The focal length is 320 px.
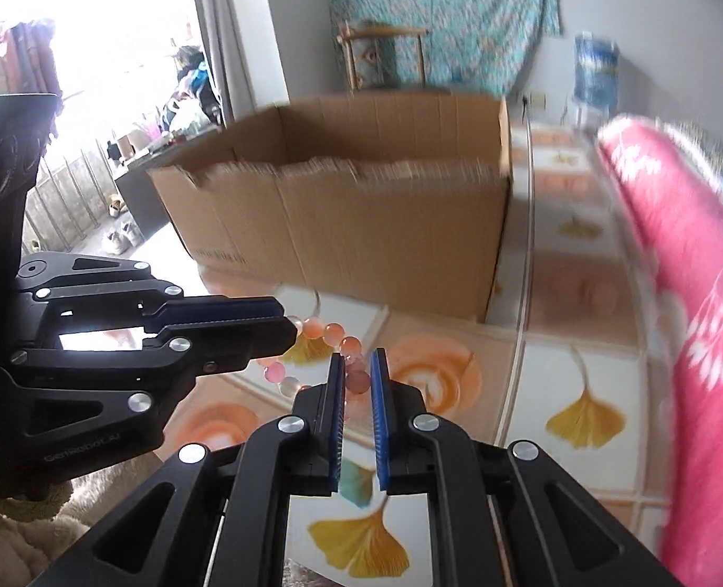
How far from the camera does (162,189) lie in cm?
23.9

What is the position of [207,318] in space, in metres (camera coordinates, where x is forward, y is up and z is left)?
(0.114, -0.010, 0.059)

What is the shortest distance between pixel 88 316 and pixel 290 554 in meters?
0.14

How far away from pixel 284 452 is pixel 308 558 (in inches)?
4.06

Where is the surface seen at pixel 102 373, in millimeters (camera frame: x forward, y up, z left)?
(67, -23, 72)

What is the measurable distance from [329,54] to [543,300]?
2041 mm

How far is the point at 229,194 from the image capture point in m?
0.21

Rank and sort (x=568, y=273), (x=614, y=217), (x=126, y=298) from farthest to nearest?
(x=614, y=217), (x=568, y=273), (x=126, y=298)

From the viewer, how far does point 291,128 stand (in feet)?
1.26

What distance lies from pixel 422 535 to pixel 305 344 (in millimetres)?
143

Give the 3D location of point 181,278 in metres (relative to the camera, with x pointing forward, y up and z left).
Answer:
(0.295, 0.014, 0.185)

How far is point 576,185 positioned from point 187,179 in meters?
0.41

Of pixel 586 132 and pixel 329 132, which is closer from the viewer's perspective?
pixel 329 132

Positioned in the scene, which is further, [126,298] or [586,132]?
[586,132]

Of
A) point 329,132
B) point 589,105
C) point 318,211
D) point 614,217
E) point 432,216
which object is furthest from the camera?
point 589,105

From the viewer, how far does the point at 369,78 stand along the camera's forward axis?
153.3 centimetres

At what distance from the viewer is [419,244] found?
180mm

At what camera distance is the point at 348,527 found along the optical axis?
128 mm

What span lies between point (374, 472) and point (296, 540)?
0.06 metres

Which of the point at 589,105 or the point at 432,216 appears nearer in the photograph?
the point at 432,216

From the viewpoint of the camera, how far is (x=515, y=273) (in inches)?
9.34

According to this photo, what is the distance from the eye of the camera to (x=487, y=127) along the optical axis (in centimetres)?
29.3

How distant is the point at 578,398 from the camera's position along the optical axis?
0.497 feet
